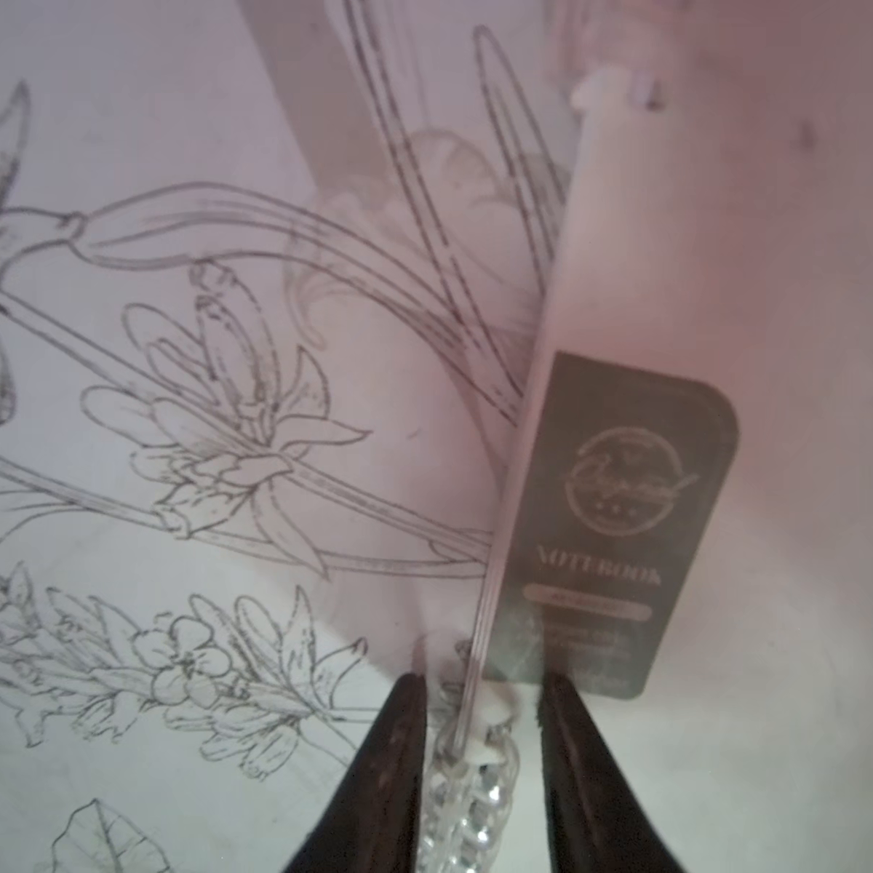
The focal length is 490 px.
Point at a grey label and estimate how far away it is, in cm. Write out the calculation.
Position in the image: (638, 434)
Endpoints: (517, 511), (694, 555)
Size in the image = sqrt((694 - 517)**2 + (555 - 511)**2) = 182 px
Real size ~ 3.1 cm
Distance from the camera = focal length * real size / size in the image = 490 * 3.1 / 182 = 8.3 cm
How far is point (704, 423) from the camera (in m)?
0.076
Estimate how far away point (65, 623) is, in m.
0.093
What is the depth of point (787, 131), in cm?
6.6
